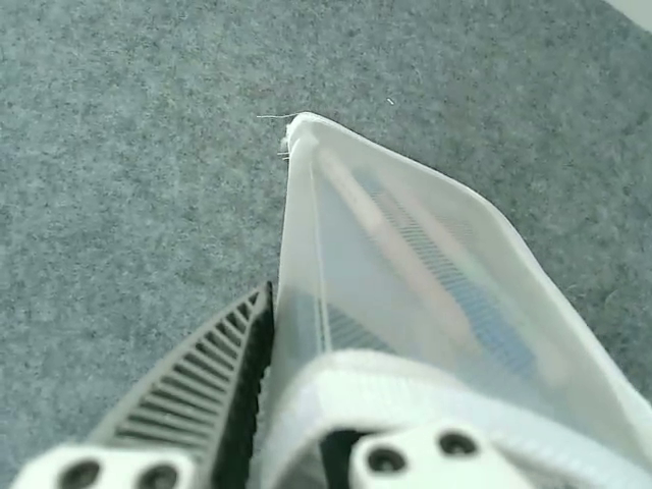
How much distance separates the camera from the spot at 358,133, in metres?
Approx. 0.289 metres

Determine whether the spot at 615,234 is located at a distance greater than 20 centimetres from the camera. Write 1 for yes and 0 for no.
1

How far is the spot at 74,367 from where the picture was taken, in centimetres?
Approx. 23.8 centimetres

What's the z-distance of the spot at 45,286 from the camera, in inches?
Approx. 9.5 inches

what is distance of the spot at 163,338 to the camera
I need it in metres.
Approx. 0.246 metres

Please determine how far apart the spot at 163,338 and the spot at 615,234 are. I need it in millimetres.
Approx. 294 millimetres

